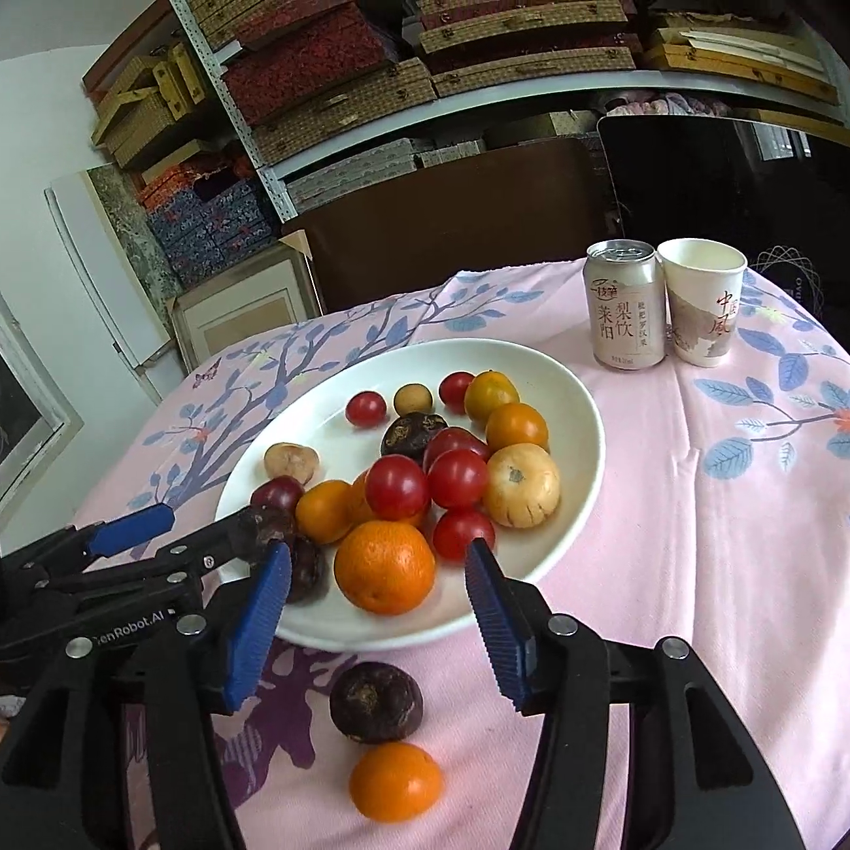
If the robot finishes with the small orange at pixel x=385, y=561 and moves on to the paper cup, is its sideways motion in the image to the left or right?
right
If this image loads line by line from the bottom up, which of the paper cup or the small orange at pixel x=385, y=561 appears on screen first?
the small orange
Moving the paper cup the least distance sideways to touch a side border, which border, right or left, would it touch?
right
